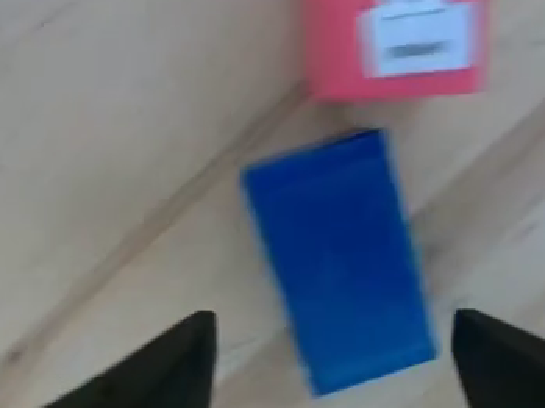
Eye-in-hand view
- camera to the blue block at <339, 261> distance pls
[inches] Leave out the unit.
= 4.8
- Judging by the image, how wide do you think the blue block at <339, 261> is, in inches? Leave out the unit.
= 1.3
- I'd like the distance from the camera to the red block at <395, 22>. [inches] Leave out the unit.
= 3.7
